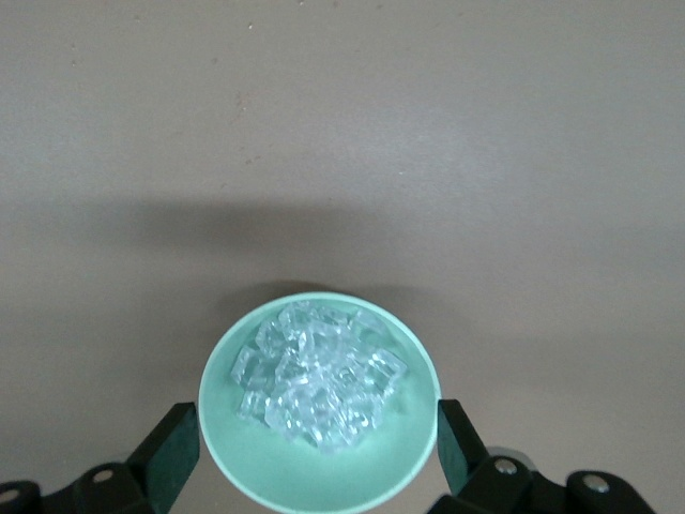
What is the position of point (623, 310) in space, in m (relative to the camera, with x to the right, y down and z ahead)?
(0.188, 0.035, 0.276)

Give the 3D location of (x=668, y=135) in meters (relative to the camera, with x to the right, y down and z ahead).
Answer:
(0.204, -0.078, 0.258)

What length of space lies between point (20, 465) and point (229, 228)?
0.23 m

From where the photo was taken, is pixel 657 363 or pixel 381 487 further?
pixel 657 363

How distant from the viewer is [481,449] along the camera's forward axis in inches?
4.53

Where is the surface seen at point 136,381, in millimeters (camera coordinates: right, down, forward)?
(-143, 84, 281)

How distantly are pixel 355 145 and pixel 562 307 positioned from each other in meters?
0.17

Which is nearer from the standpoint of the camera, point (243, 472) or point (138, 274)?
point (243, 472)

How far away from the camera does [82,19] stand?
24.4 cm

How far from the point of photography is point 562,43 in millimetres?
249

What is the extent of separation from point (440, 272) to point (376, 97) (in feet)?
0.38

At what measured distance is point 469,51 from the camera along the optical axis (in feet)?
0.82

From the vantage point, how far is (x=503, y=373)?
0.928 ft

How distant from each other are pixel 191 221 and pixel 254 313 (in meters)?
0.09

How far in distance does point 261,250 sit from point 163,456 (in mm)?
160

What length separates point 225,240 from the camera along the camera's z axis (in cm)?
26.6

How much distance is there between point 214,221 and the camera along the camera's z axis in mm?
264

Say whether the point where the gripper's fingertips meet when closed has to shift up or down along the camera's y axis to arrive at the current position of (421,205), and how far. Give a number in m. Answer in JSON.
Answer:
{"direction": "up", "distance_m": 0.094}

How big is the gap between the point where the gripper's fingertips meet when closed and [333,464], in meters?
0.12

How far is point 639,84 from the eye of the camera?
253mm

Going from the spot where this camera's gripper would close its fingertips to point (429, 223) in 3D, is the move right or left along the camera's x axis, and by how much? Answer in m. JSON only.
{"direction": "right", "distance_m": 0.065}

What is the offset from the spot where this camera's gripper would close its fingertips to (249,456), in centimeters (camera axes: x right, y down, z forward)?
(-4.7, 6.2, 8.9)

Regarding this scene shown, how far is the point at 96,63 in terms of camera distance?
24.8 centimetres

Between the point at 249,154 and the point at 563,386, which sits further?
the point at 563,386

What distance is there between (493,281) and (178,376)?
22.2 cm
